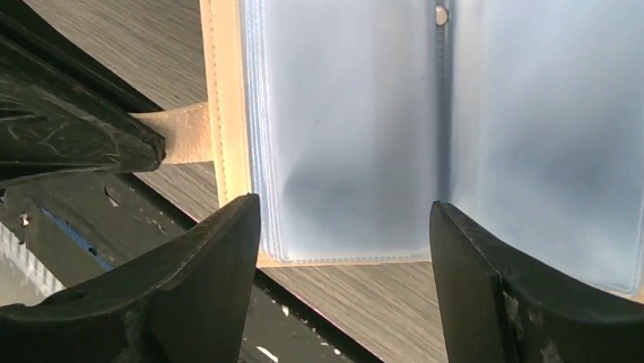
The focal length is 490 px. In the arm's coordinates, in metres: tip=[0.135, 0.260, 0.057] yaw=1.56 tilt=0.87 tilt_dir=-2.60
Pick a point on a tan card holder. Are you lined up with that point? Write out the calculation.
Tan card holder: at (205, 127)
Spot straight below the gripper: (365, 200)
Offset right in the picture ≈ -0.048 m
Offset up in the picture ≈ 0.024 m
Picture right, in the arm's axes = (cos(yaw), sin(yaw)) = (cos(1.56), sin(1.56)) = (0.011, 1.000)
Picture up, in the arm's axes = (-sin(yaw), cos(yaw)) = (-1.000, 0.011)
Move = offset right × picture right + offset up × picture up = -0.048 × (0.011, 1.000) + 0.024 × (-1.000, 0.011) = (-0.025, -0.048) m
Goal = tip + move = (0.135, 0.260) + (-0.025, -0.048) = (0.110, 0.212) m
Length of the move = √((-0.025)² + (-0.048)²) = 0.054 m
Lined up (within 0.02 m)? 0.054 ≥ 0.02, so no
